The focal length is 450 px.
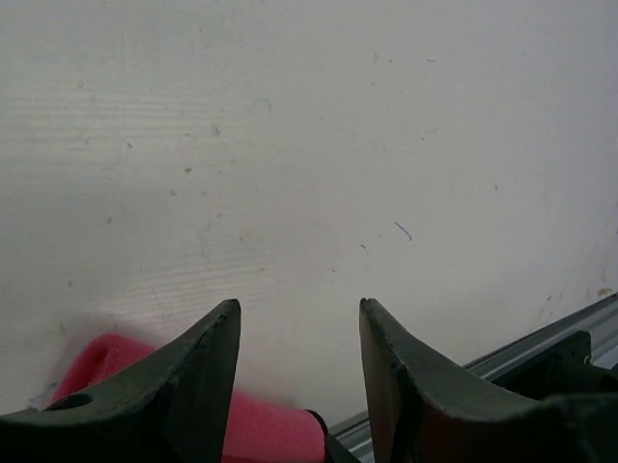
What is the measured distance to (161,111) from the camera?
24.2 cm

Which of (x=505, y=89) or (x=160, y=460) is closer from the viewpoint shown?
(x=160, y=460)

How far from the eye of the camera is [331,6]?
30.4 cm

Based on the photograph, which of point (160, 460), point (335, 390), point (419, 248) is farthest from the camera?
point (419, 248)

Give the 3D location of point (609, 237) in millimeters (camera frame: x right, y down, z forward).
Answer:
(411, 9, 587)

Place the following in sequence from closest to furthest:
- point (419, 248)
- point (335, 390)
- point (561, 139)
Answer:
1. point (335, 390)
2. point (419, 248)
3. point (561, 139)

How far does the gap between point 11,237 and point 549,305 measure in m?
0.511

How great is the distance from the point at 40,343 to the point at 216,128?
0.143m

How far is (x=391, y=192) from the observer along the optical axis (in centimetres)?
34.5

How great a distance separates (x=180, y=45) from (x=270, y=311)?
16.6 cm

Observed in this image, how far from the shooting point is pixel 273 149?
0.927ft

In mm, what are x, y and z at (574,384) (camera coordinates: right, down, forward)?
(274, 158, 445)

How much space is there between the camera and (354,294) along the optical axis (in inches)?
12.89

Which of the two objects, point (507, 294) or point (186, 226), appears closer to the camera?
point (186, 226)

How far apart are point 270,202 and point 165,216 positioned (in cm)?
6.7

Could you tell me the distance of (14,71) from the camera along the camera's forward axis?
20.4 centimetres

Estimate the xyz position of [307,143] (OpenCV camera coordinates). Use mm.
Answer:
(-1, -59, 297)

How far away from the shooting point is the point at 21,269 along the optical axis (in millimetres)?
209

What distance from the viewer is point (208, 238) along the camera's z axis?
26.1cm

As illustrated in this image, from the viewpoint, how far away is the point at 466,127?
1.296 ft

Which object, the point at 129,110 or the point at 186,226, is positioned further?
the point at 186,226

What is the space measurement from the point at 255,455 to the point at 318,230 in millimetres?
143

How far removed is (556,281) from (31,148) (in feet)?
1.714
